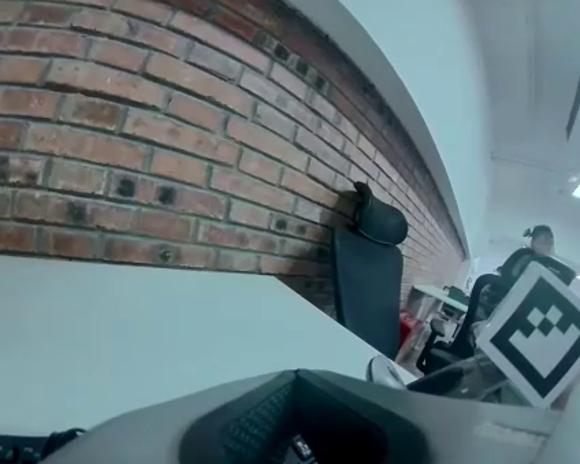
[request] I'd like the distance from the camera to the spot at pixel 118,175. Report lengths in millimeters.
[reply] 315 mm
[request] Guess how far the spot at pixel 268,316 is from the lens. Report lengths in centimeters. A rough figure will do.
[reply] 33 cm
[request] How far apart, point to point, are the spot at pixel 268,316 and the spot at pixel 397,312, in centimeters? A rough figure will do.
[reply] 60 cm
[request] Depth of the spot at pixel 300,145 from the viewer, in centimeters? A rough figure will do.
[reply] 55 cm
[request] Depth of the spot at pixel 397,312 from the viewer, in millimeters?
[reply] 701 mm
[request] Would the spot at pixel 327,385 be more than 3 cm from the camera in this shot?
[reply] yes
